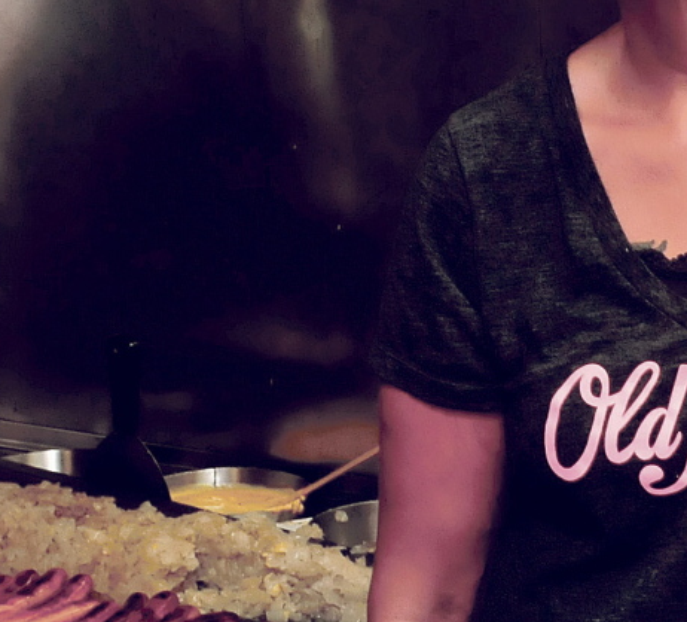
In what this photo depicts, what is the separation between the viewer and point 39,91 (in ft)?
10.8

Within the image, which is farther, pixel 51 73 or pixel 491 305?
pixel 51 73

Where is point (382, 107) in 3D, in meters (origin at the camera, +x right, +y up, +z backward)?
(0.07, 0.36, -2.83)

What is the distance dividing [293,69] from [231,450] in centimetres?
75

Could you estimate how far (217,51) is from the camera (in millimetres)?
3019

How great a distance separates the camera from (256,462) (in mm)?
3083

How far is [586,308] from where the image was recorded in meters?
1.37

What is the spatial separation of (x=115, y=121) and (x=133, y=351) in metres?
0.51

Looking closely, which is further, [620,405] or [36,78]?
[36,78]

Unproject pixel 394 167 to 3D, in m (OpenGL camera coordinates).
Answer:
(0.09, 0.26, -2.85)

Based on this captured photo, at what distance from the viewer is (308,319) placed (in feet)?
9.89

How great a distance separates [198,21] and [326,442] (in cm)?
83

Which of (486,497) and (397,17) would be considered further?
(397,17)

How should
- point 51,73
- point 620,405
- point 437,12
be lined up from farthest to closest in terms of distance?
1. point 51,73
2. point 437,12
3. point 620,405

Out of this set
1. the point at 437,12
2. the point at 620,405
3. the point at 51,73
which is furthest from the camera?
the point at 51,73

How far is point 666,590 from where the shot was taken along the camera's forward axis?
1.34 m

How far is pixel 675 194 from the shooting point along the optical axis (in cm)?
139

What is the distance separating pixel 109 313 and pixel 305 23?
0.78 metres

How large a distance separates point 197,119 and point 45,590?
1029 mm

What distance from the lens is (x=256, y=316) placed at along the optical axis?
121 inches

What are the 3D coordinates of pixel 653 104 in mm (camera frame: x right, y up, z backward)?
(279, 186, -1436)

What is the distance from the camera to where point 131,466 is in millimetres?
2880

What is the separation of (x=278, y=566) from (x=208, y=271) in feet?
2.78
